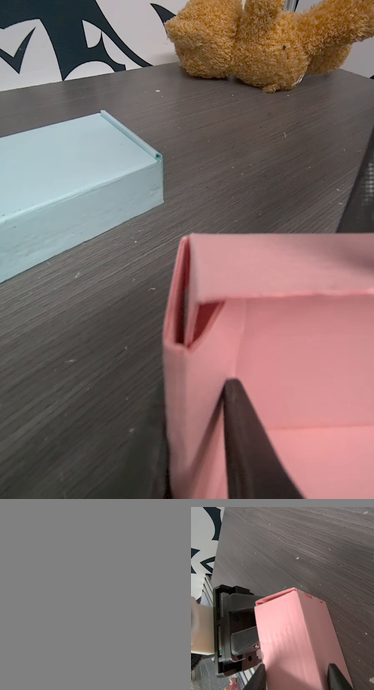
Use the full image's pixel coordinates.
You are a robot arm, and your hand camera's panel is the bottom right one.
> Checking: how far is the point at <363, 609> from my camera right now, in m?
0.15 m.
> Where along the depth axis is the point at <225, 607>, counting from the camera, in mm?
163 mm.
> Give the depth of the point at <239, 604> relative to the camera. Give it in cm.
16 cm.
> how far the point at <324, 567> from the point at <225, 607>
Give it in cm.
14 cm.
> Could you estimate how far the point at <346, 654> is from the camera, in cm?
17 cm.
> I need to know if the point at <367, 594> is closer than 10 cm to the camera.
Nope.
